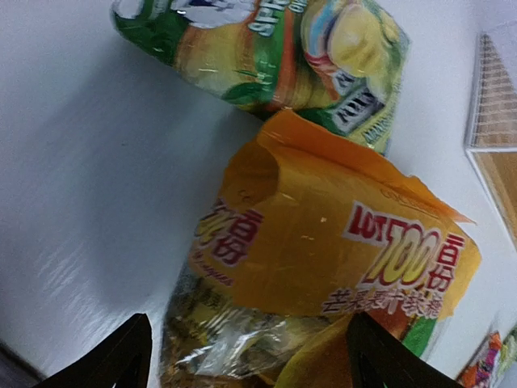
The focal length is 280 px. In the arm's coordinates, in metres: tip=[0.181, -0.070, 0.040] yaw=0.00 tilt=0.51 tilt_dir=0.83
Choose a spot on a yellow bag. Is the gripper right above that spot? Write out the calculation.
Yellow bag: at (324, 259)
Where the gripper would land: (249, 331)
Offset right in the image ≈ 0.015 m
Offset up in the image ≈ 0.034 m
Image right, in the arm's axes = (cos(yaw), sin(yaw)) = (cos(0.00), sin(0.00)) = (1.000, 0.000)
Image up, in the arm's axes = (-sin(yaw), cos(yaw)) = (0.000, 1.000)
Move = offset right × image right + offset up × image up = 0.015 × (1.000, 0.000) + 0.034 × (0.000, 1.000) = (0.015, 0.034) m
Target = tip + move = (0.181, -0.070) + (0.015, 0.034) = (0.196, -0.036) m
Distance to move = √(0.015² + 0.034²) = 0.037 m
Lined up (within 0.02 m)? 0.037 ≥ 0.02, so no
